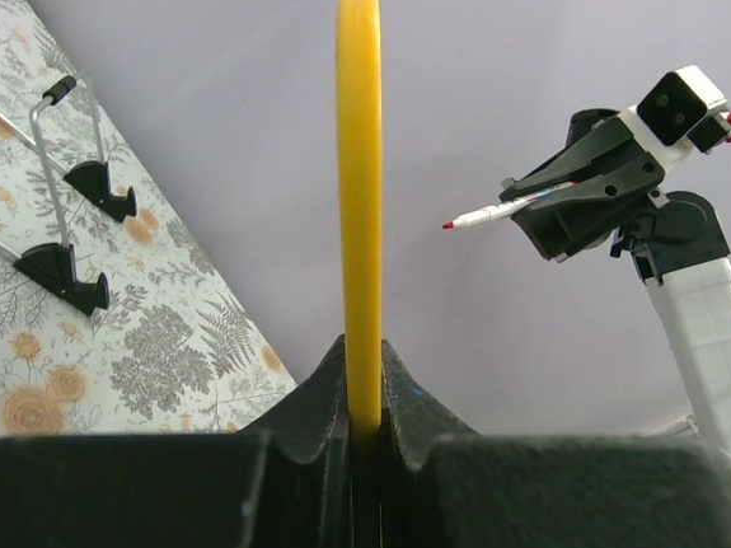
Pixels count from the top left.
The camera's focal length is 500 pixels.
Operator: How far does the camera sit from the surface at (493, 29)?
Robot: around 634 millimeters
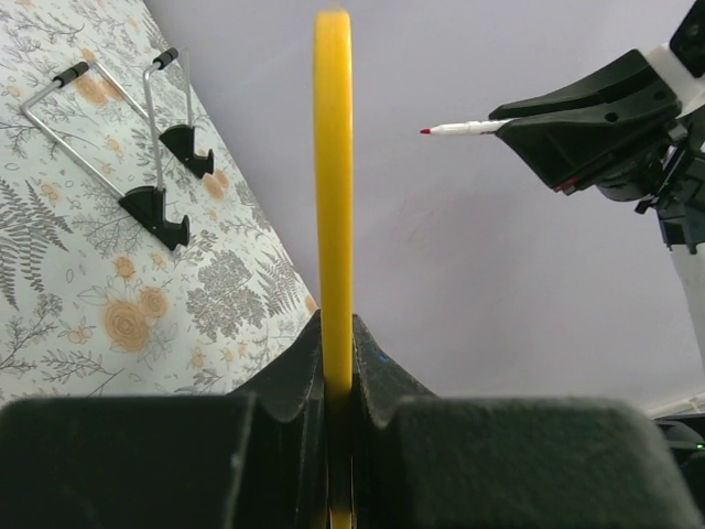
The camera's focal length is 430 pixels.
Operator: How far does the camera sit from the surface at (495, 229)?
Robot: around 680 millimeters
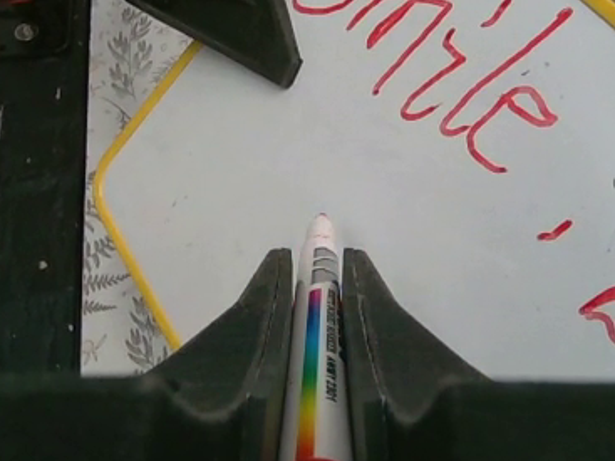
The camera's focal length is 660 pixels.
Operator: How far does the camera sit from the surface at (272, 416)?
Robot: around 82 millimeters
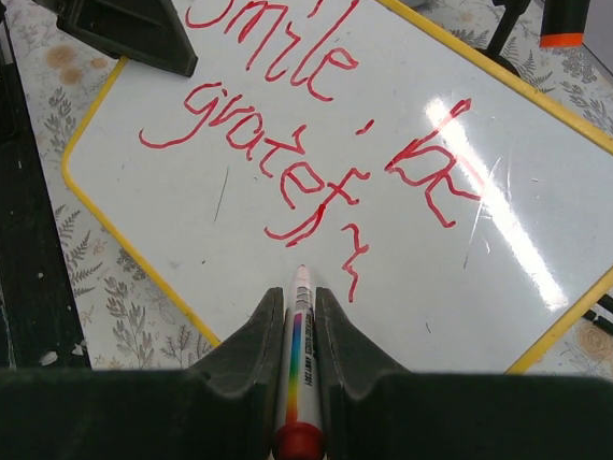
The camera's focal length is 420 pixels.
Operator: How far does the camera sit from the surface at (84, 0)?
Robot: around 258 millimeters
